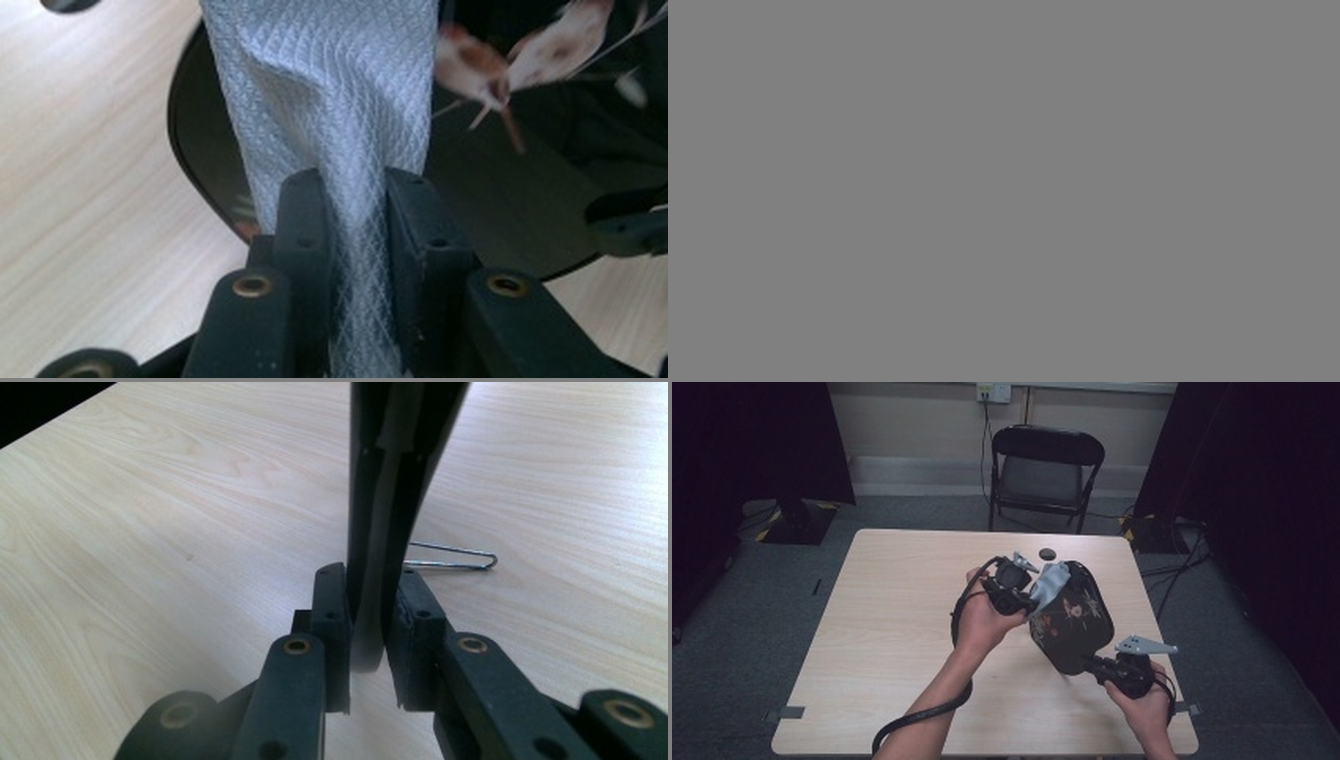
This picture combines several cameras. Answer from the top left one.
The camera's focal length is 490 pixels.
**Question:** I wonder if point x=212, y=220 is further away from the camera than the cloth near x=324, y=79.
(A) No (B) Yes
**Answer:** B

**Question:** Tell me the distance from the camera to point x=286, y=262.
(A) 156 millimeters (B) 74 millimeters (C) 329 millimeters (D) 35 millimeters
**Answer:** B

**Question:** How much distance lies between point x=349, y=222 and point x=273, y=104, point to point?
(A) 29 millimeters (B) 91 millimeters (C) 51 millimeters
**Answer:** A

**Question:** How much distance separates the camera from point x=313, y=150?
(A) 207 millimeters (B) 95 millimeters
**Answer:** B

**Question:** how far is it the cloth near x=324, y=79 to point x=286, y=262
(A) 8 millimeters (B) 35 millimeters (C) 4 millimeters (D) 16 millimeters
**Answer:** B

**Question:** Kindly provide the distance between point x=212, y=220 and point x=316, y=137.
(A) 324 millimeters (B) 506 millimeters (C) 207 millimeters
**Answer:** C

**Question:** please estimate depth for point x=379, y=280
(A) 91 millimeters (B) 161 millimeters
**Answer:** A

**Question:** Give me the range from the camera to point x=316, y=137.
(A) 93 millimeters (B) 55 millimeters (C) 155 millimeters
**Answer:** A

